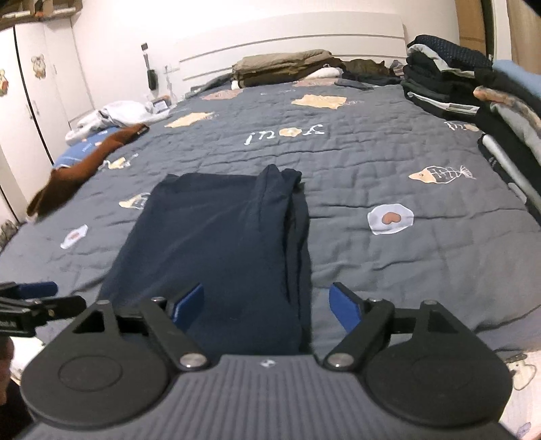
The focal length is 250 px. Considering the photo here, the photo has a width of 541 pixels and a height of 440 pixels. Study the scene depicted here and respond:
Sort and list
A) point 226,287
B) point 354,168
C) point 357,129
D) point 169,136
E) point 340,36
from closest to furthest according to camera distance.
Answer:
point 226,287 < point 354,168 < point 357,129 < point 169,136 < point 340,36

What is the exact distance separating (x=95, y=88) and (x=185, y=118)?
1773mm

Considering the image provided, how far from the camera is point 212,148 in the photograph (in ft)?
1.951

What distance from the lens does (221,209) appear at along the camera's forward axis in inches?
12.92

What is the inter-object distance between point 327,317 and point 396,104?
827 mm

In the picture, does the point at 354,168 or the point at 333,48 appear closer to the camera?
the point at 354,168

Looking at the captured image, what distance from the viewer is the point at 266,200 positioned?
11.64 inches

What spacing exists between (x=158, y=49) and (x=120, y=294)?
2137 millimetres

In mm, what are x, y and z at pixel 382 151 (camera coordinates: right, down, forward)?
(229, -149, 449)

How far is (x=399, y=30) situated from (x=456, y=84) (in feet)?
4.100

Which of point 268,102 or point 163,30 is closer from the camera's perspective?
point 268,102

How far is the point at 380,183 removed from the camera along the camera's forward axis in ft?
1.209

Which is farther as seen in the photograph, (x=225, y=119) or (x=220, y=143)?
(x=225, y=119)

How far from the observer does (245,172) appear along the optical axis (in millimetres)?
461

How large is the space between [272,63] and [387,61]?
0.857 meters

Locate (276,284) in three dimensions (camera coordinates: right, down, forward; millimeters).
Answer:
(8, 51, 217)

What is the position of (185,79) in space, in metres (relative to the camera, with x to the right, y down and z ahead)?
(-0.650, -1.163, 1.668)

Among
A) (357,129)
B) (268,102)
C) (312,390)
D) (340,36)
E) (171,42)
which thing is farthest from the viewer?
(171,42)

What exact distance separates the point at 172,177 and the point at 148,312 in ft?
1.250

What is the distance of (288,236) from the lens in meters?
0.273

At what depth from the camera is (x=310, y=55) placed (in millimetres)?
1294

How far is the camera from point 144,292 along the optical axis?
0.244 m

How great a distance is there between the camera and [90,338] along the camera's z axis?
0.169 feet
